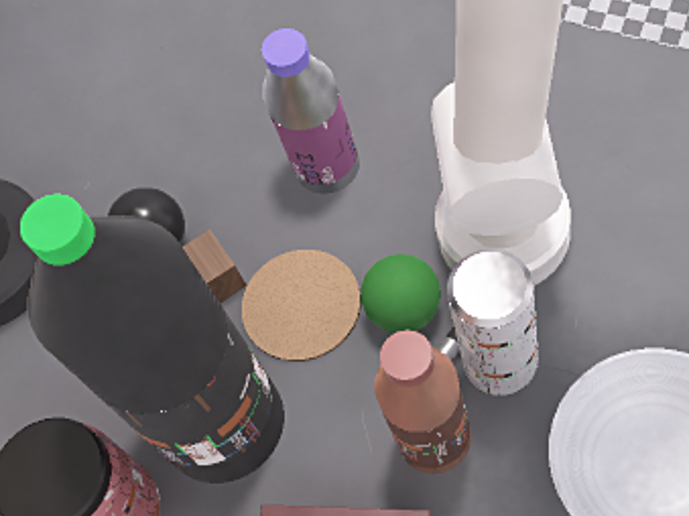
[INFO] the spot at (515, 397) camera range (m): 0.83
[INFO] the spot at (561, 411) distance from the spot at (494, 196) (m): 0.15
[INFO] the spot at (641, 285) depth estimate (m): 0.85
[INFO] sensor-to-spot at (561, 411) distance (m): 0.78
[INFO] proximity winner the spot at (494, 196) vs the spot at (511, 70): spot at (511, 70)
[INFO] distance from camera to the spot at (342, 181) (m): 0.91
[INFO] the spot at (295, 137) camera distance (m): 0.85
